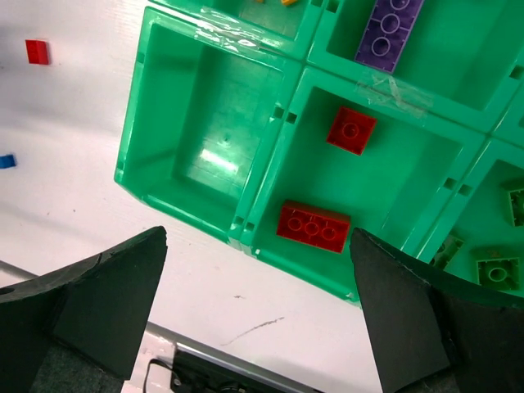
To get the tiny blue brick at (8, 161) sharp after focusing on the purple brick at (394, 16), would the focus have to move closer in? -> no
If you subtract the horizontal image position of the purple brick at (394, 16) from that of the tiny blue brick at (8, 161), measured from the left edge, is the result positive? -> no
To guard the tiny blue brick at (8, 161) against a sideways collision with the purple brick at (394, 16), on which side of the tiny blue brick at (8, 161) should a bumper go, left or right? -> right
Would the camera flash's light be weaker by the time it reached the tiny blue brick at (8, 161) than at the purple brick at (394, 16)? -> yes
